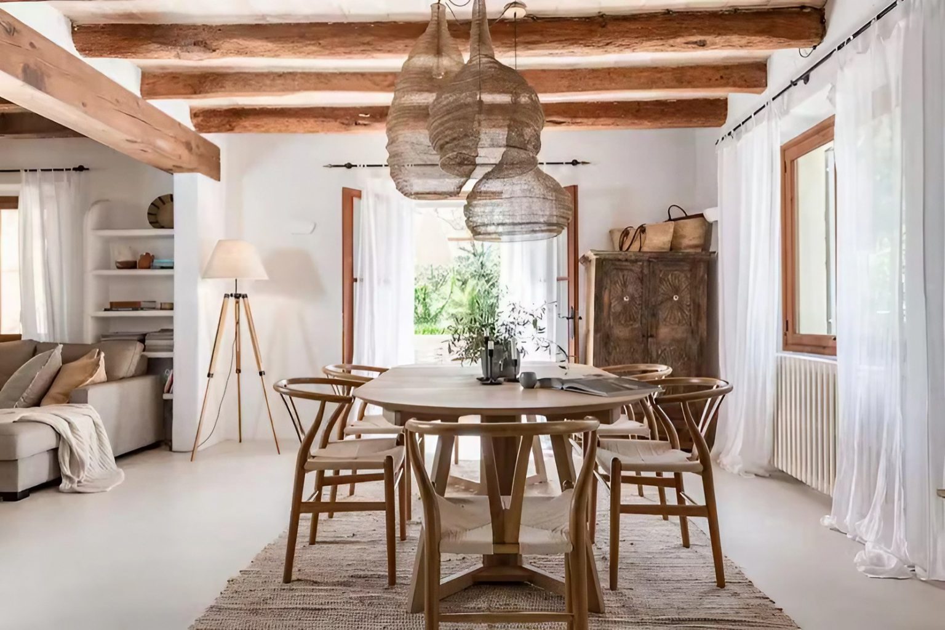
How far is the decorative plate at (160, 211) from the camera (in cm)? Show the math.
Opposite edges: (160, 195), (160, 228)
True size ≈ 27.9 cm
Apparent size = 228 − 195 = 33 px
Focal length ≈ 660 px
Distance = focal length × true size ÷ apparent size = 660 × 27.9 ÷ 33 = 558.0 cm
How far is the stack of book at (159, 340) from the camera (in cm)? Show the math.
Opposite edges: (144, 340), (173, 340)
True size ≈ 23.6 cm
Apparent size = 173 − 144 = 29 px
Distance = focal length × true size ÷ apparent size = 660 × 23.6 ÷ 29 = 537.1 cm
